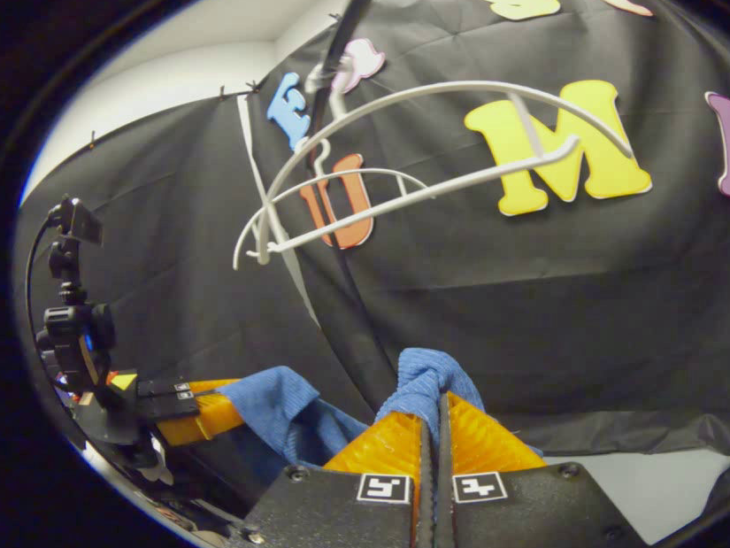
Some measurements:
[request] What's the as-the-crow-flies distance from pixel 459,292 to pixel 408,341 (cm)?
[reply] About 27.7cm apart.
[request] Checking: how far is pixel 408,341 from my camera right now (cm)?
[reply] Somewhere near 86.4cm.
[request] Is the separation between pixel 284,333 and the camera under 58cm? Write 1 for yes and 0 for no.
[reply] 0
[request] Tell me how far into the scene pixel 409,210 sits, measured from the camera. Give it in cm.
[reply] I'd estimate 71.6cm.
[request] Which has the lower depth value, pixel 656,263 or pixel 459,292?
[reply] Going with pixel 656,263.
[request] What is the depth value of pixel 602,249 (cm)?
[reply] Close to 42.9cm.
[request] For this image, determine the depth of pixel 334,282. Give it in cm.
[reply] That's 100.5cm.
